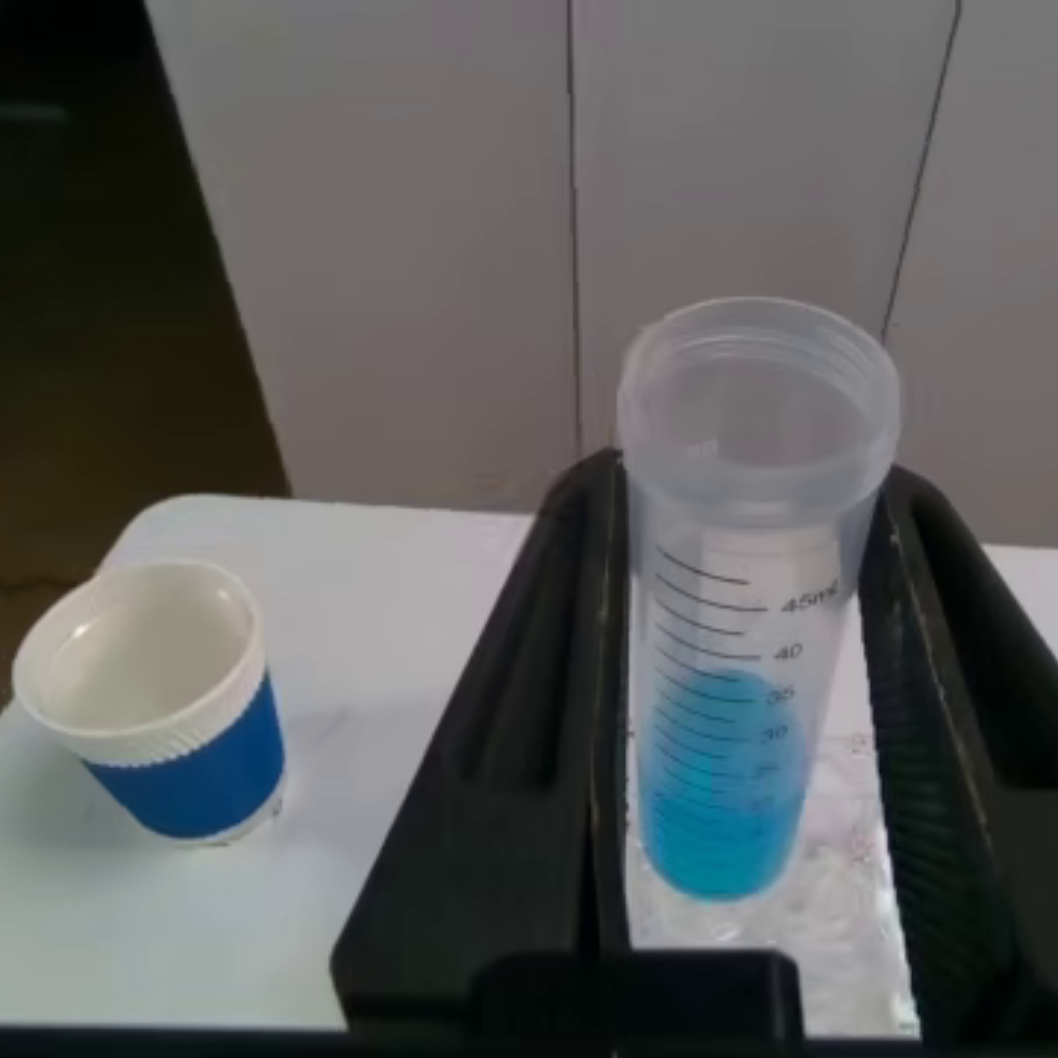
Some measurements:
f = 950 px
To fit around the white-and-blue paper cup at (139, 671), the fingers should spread 73 millimeters.
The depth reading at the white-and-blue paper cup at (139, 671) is 334 millimeters.
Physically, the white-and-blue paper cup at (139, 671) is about 107 millimeters in length.
